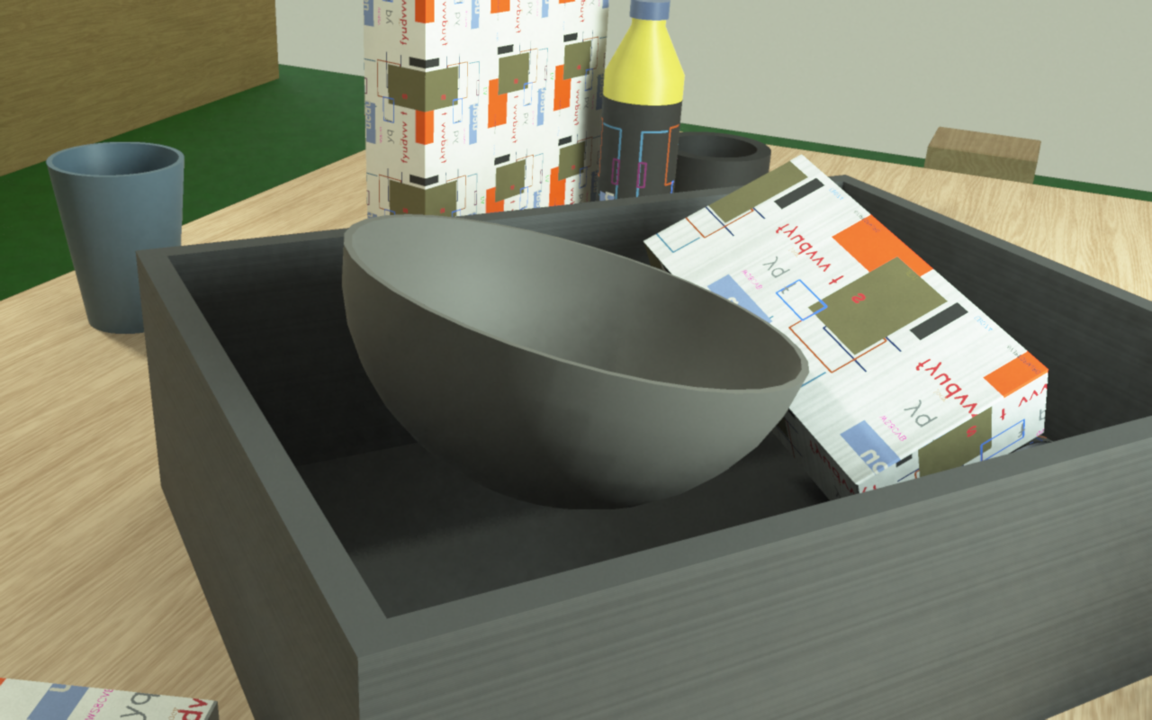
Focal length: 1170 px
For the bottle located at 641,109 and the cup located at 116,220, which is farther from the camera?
Farther: the bottle
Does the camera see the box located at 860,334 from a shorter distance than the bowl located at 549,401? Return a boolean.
false
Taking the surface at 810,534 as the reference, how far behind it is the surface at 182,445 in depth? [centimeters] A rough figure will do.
Around 14 centimetres, I think.
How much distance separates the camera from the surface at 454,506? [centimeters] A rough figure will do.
It's 56 centimetres away.
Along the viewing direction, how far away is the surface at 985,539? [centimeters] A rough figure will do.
It's 38 centimetres away.
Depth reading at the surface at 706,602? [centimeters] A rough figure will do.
The depth is 33 centimetres.
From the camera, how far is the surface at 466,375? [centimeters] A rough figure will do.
About 37 centimetres.
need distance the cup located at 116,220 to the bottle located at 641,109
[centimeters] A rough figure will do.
Roughly 39 centimetres in a straight line.
